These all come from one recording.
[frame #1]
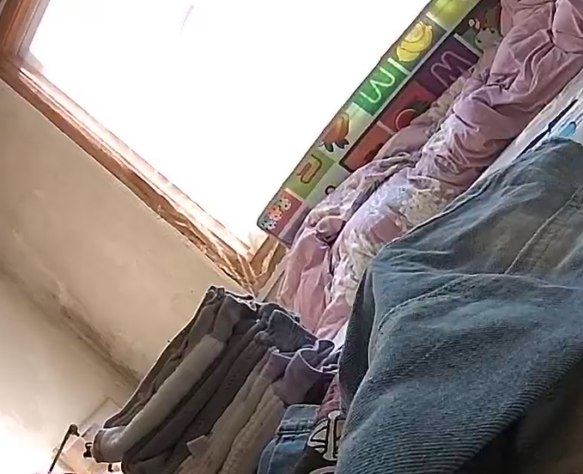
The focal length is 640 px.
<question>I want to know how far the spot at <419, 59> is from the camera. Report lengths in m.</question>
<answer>1.76</answer>
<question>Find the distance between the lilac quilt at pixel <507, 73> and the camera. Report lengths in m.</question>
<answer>1.42</answer>
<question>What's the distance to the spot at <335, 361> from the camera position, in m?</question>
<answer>0.68</answer>
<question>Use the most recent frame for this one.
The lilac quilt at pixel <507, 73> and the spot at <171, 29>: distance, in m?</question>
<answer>1.22</answer>
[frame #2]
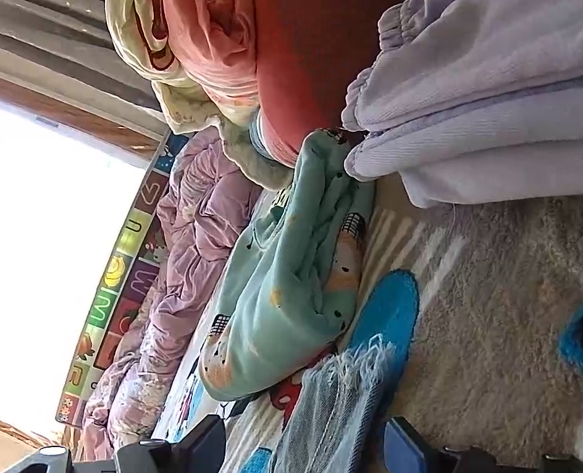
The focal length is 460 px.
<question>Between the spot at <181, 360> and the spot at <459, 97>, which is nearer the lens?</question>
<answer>spot at <459, 97></answer>
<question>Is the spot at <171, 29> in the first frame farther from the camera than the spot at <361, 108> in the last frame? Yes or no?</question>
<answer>Yes</answer>
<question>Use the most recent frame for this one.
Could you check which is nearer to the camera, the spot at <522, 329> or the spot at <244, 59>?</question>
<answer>spot at <522, 329></answer>
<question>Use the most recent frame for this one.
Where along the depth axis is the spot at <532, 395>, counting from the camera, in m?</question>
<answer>0.10</answer>
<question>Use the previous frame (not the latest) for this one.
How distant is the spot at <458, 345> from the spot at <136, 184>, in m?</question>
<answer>2.25</answer>
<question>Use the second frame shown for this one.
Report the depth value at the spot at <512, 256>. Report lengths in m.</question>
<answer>0.14</answer>
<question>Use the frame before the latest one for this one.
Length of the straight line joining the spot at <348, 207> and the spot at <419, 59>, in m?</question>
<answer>0.47</answer>
